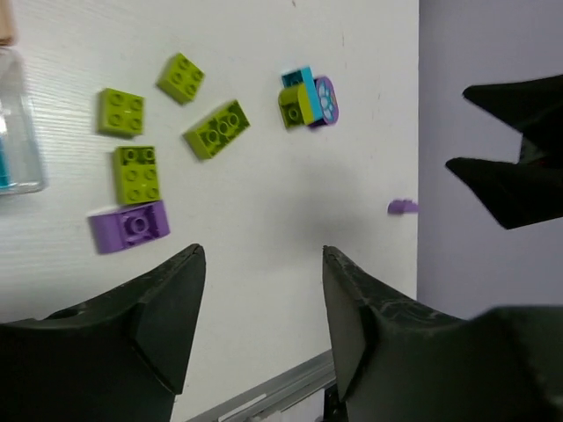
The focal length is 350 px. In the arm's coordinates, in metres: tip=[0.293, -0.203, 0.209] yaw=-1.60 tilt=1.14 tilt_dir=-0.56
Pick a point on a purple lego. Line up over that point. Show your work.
Purple lego: at (124, 229)
Going straight down, the gripper lands at: (98, 237)
Offset right in the image ≈ 0.018 m
Offset up in the image ≈ 0.007 m
Image right, in the arm's axes = (cos(yaw), sin(yaw)) = (cos(-1.60), sin(-1.60)) = (-0.029, -1.000)
Image up, in the arm's axes = (-sin(yaw), cos(yaw)) = (1.000, -0.029)
Move = offset right × image right + offset up × image up = 0.018 × (-0.029, -1.000) + 0.007 × (1.000, -0.029) = (0.006, -0.018) m
Target = tip + move = (0.293, -0.203) + (0.006, -0.018) = (0.299, -0.221) m
Length of the move = √(0.006² + (-0.018)²) = 0.019 m
Lined up to begin with (within 0.02 m)? 0.019 < 0.02, so yes
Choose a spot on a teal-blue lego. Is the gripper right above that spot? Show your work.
Teal-blue lego: at (302, 75)
Going straight down, the gripper lands at: (98, 237)
Offset right in the image ≈ 0.216 m
Offset up in the image ≈ 0.187 m
Image right, in the arm's axes = (cos(yaw), sin(yaw)) = (cos(-1.60), sin(-1.60)) = (-0.029, -1.000)
Image up, in the arm's axes = (-sin(yaw), cos(yaw)) = (1.000, -0.029)
Move = offset right × image right + offset up × image up = 0.216 × (-0.029, -1.000) + 0.187 × (1.000, -0.029) = (0.181, -0.221) m
Target = tip + move = (0.293, -0.203) + (0.181, -0.221) = (0.474, -0.424) m
Length of the move = √(0.181² + (-0.221)²) = 0.286 m
Lined up (within 0.02 m)? 0.286 ≥ 0.02, so no
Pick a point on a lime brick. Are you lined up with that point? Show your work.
Lime brick: at (135, 175)
Going straight down, the gripper lands at: (98, 237)
Offset right in the image ≈ 0.025 m
Offset up in the image ≈ 0.051 m
Image right, in the arm's axes = (cos(yaw), sin(yaw)) = (cos(-1.60), sin(-1.60)) = (-0.029, -1.000)
Image up, in the arm's axes = (-sin(yaw), cos(yaw)) = (1.000, -0.029)
Move = offset right × image right + offset up × image up = 0.025 × (-0.029, -1.000) + 0.051 × (1.000, -0.029) = (0.050, -0.026) m
Target = tip + move = (0.293, -0.203) + (0.050, -0.026) = (0.343, -0.229) m
Length of the move = √(0.050² + (-0.026)²) = 0.056 m
Lined up (within 0.02 m)? 0.056 ≥ 0.02, so no
